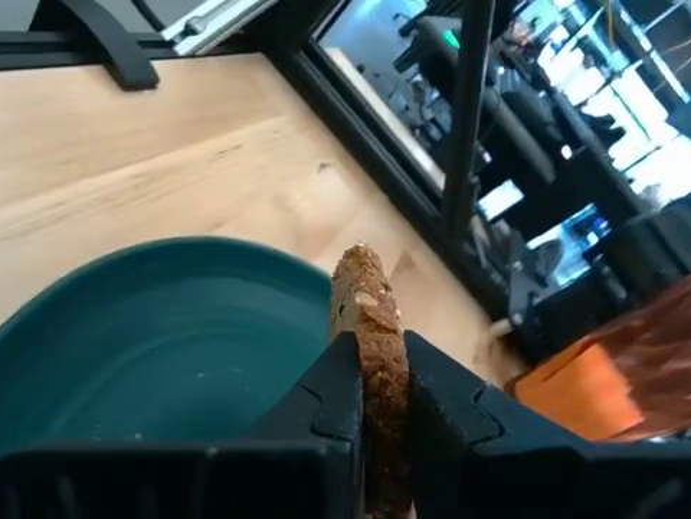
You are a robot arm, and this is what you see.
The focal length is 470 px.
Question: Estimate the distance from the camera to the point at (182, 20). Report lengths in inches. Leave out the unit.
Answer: 11.7

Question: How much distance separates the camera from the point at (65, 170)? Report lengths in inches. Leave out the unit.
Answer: 7.3

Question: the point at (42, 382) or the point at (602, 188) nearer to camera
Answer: point at (42, 382)

